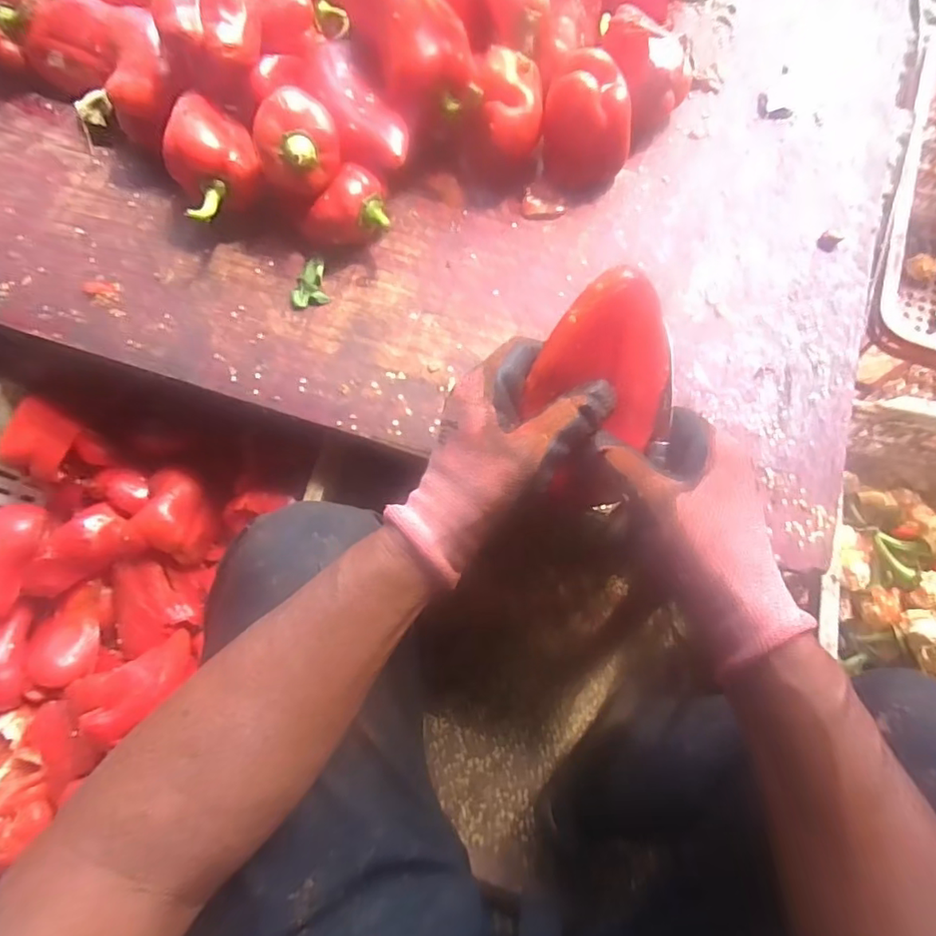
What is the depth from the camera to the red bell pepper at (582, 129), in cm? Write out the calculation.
Opposite edges: (586, 47), (586, 192)
Real size parallel to the image plane ≈ 13.6 cm
Size in the image = 192 - 47 = 145 px
Focal length ≈ 550 px
Depth = focal length * real size / size in the image = 550 * 13.6 / 145 = 51.6 cm
